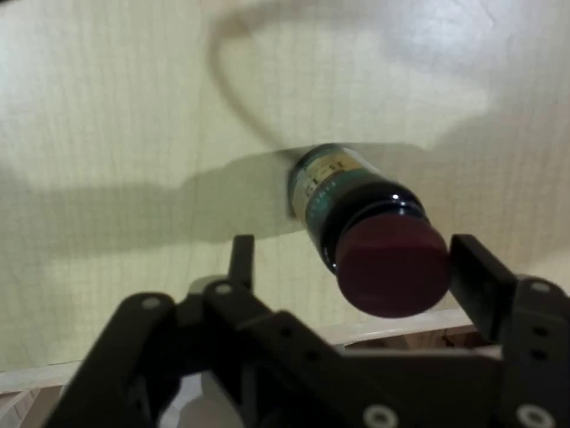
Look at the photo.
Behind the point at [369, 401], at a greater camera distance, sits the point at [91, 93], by 5 inches.
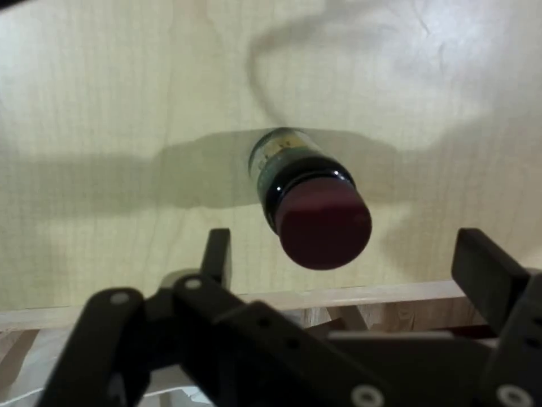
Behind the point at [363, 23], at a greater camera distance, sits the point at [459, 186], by 2 inches.
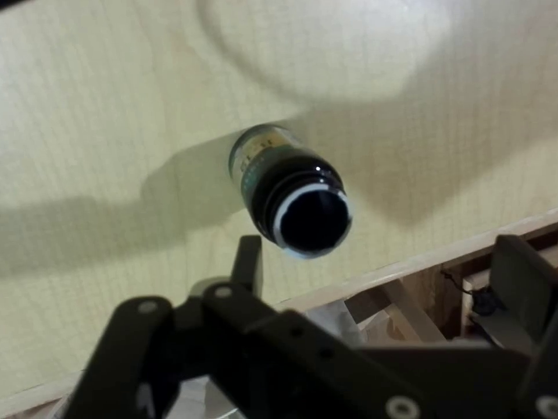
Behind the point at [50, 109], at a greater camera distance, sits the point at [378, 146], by 2 inches.
